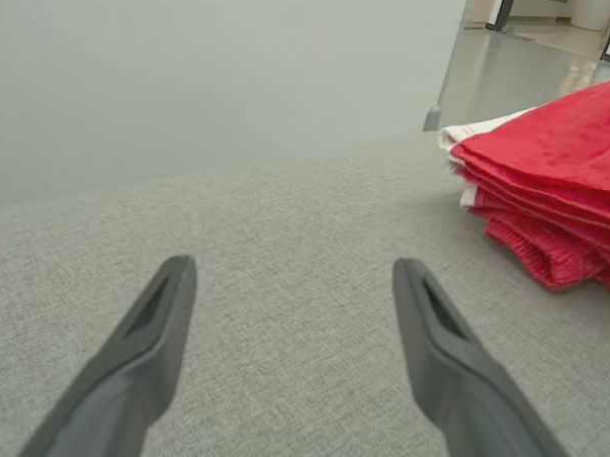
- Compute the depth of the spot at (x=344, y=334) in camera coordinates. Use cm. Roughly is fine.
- ~23 cm
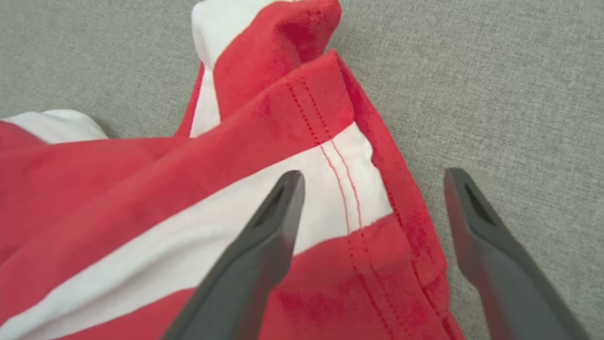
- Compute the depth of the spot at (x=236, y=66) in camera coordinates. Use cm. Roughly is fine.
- ~14 cm
